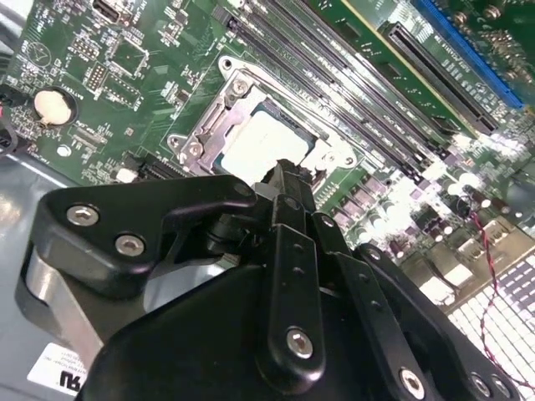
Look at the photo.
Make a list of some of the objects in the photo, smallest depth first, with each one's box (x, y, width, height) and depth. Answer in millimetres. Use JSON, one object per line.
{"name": "green motherboard", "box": [3, 0, 532, 259], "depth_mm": 195}
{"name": "red wire", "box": [471, 212, 64, 178], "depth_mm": 204}

